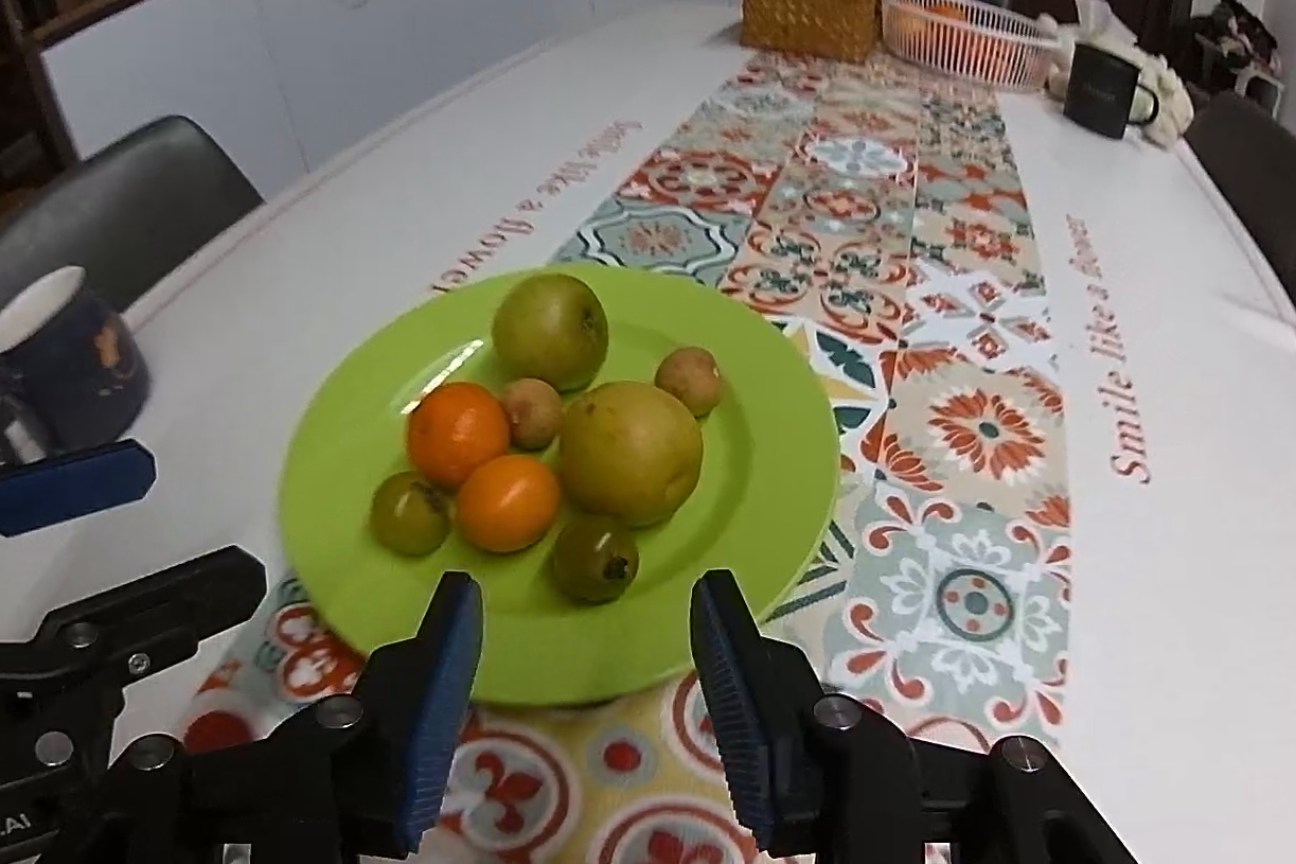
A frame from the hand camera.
(1) Is the x-value of the dark blue mug larger than that of the large orange seen at (456, 426) in the image?
Solution: no
(2) If the wrist camera were aimed at the dark blue mug, which way should it pan to aim at the smaller orange seen at (509, 504), left or right?
Solution: right
(3) If this image were a map with north pointing up, which of the smaller orange seen at (509, 504) or the dark blue mug would lie further north?
Solution: the dark blue mug
